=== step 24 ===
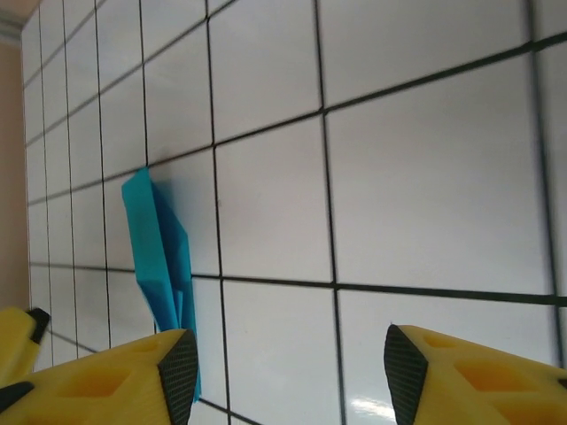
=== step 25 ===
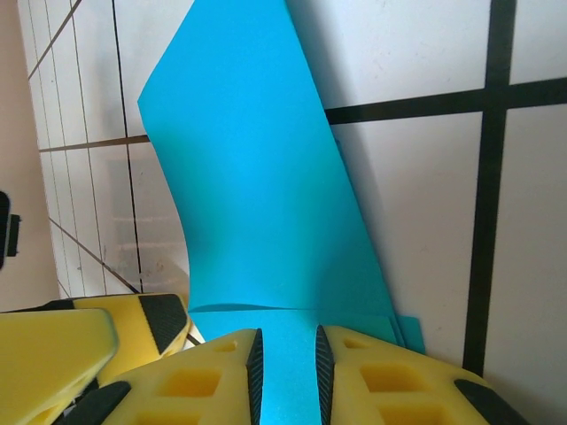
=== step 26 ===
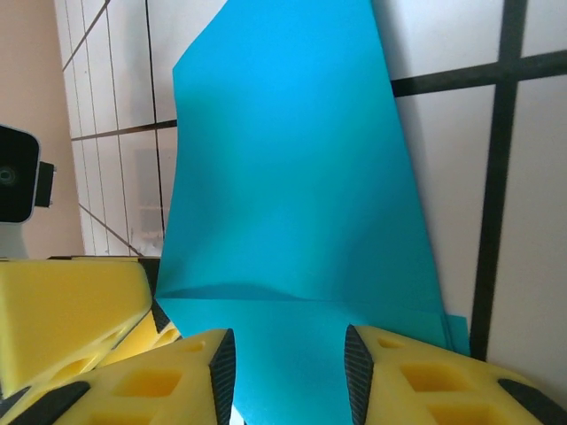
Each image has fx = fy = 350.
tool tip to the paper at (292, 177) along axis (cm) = 3.7
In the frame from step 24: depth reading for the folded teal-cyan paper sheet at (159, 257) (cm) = 28.5
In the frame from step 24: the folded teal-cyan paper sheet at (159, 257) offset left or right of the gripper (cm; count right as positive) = -10.3
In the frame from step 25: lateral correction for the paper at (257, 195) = left
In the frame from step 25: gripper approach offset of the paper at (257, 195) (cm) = 3.5
